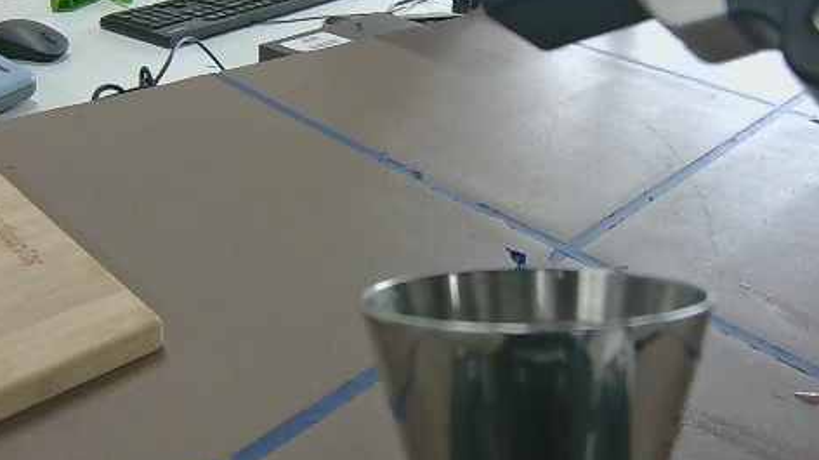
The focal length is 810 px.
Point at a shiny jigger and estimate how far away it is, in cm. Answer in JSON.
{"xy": [537, 384], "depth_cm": 17.4}
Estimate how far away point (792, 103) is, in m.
0.84
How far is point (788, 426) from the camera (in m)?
0.40
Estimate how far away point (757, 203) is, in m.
0.62
